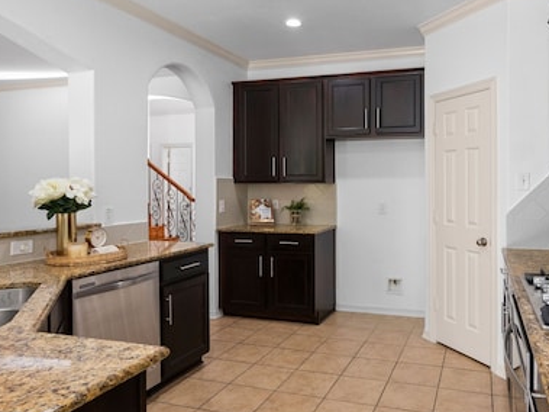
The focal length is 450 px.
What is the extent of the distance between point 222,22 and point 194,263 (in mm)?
1942

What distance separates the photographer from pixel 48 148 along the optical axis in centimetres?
618

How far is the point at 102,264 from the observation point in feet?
8.91

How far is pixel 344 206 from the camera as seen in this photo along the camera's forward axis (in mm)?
4613

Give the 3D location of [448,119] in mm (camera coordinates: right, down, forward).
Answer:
(1386, -686, 3352)

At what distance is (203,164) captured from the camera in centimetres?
459

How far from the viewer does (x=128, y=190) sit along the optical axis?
11.5ft

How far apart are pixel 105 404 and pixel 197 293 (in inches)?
85.5

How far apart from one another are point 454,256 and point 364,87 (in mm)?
1806

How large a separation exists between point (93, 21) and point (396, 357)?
127 inches

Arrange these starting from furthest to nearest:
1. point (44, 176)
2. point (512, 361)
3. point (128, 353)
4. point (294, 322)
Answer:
1. point (44, 176)
2. point (294, 322)
3. point (512, 361)
4. point (128, 353)

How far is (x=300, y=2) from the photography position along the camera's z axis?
3193mm

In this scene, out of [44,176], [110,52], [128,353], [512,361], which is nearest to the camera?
[128,353]

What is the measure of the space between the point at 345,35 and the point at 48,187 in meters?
2.59

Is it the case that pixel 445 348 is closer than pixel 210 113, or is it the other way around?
pixel 445 348

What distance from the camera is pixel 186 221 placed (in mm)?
5694

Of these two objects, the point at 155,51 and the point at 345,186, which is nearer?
the point at 155,51

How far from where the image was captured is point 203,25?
379 cm

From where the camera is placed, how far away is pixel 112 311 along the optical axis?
2.71 metres

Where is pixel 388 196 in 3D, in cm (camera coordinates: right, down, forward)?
(117, -10, 439)

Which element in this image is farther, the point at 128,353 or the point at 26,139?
the point at 26,139

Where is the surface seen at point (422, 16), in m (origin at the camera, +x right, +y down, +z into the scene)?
(1.17, -1.49, 3.31)

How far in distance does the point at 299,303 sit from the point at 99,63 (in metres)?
2.60
